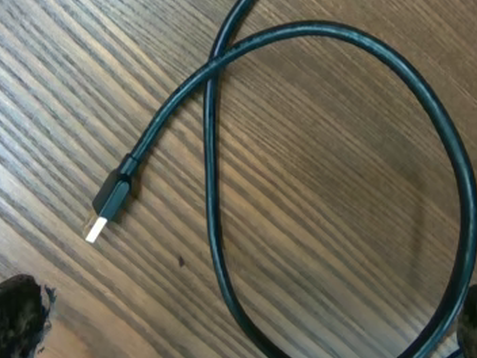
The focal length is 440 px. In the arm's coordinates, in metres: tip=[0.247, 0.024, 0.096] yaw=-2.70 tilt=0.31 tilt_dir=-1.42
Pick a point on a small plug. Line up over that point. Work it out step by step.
Small plug: at (115, 189)
Going straight down, the gripper lands at: (232, 182)
Offset right in the image ≈ -0.051 m
Offset up in the image ≈ 0.000 m
Image right, in the arm's axes = (cos(yaw), sin(yaw)) = (cos(-2.70), sin(-2.70)) = (-0.904, -0.427)
Image up, in the arm's axes = (-sin(yaw), cos(yaw)) = (0.427, -0.904)
Move = offset right × image right + offset up × image up = -0.051 × (-0.904, -0.427) + 0.000 × (0.427, -0.904) = (0.046, 0.022) m
New position = tip + move = (0.247, 0.024) + (0.046, 0.022) = (0.293, 0.046) m
Length of the move = √(0.046² + 0.022²) = 0.051 m
Already lined up (within 0.02 m)? 0.051 ≥ 0.02, so no
